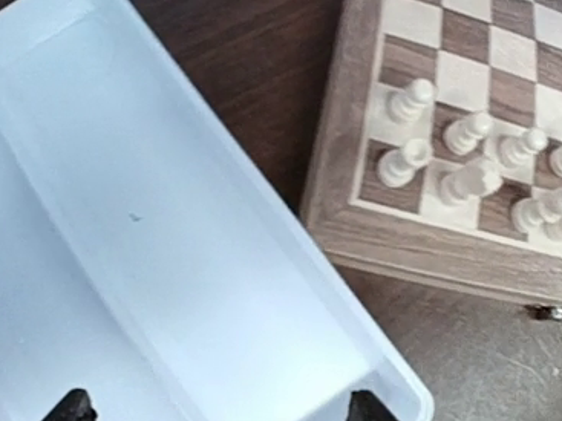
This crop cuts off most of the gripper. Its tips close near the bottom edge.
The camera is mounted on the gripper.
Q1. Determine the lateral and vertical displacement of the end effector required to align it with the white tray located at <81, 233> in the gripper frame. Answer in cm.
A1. 6.7 to the left, 5.0 down

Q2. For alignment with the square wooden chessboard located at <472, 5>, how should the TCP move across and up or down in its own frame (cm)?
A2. 14.1 to the right, 5.4 up

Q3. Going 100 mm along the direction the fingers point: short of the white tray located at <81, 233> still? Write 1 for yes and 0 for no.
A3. 1

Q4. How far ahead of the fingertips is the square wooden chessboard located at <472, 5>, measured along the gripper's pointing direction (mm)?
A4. 208

